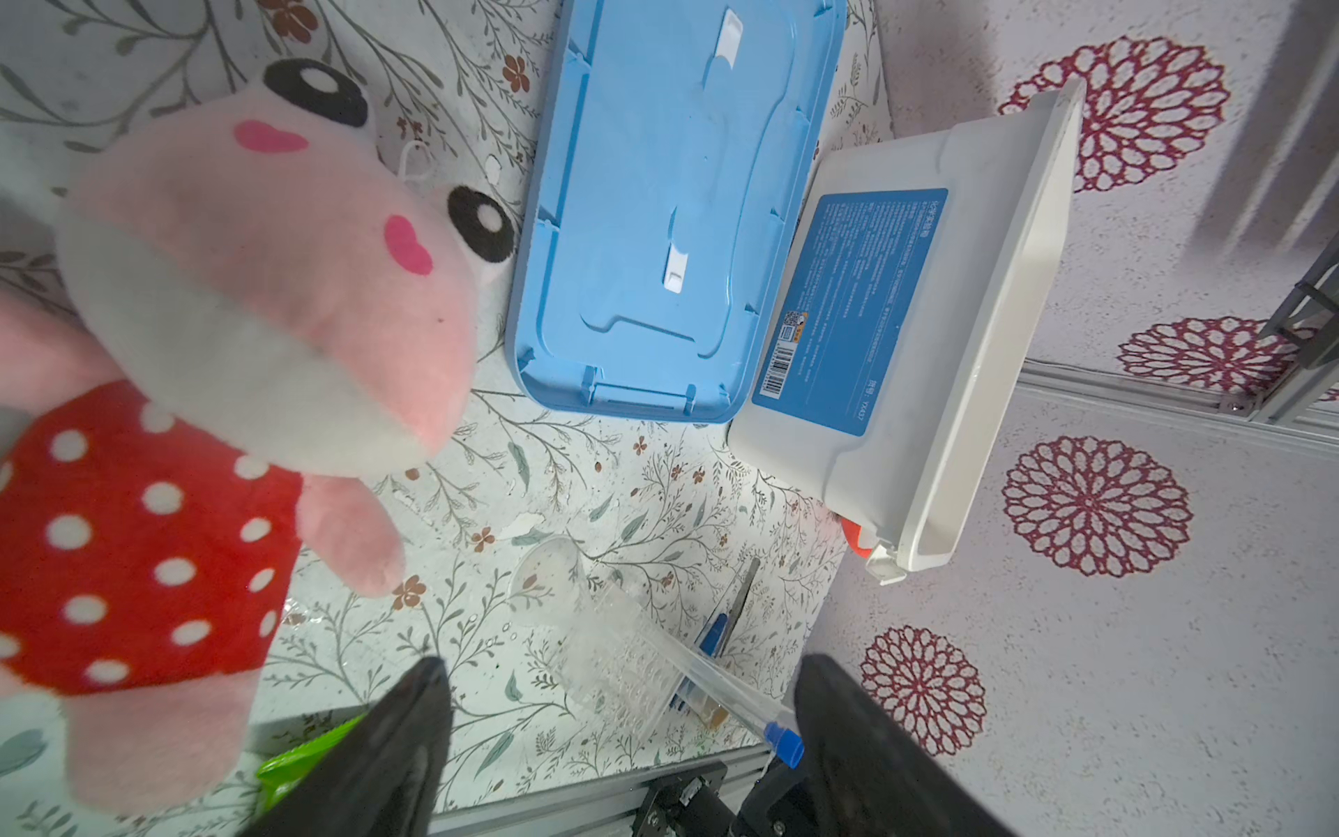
Grasp planning: width of the blue printed label?
about 3.8 inches
camera to the blue printed label distance pls
about 14.7 inches
The blue lid at (x=690, y=85) or the pink plush, which one's closer?
the pink plush
